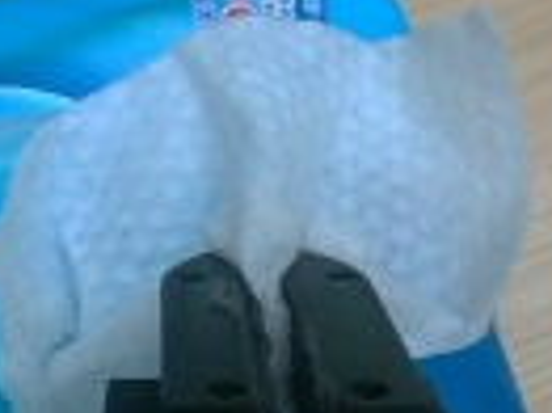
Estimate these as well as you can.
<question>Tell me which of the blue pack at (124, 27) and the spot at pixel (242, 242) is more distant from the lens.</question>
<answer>blue pack at (124, 27)</answer>
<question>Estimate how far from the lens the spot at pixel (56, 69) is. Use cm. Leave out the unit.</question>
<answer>15.1</answer>
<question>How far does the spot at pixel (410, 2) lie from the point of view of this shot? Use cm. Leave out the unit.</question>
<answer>26.1</answer>
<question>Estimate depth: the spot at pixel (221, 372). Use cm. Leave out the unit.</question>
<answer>8.1</answer>
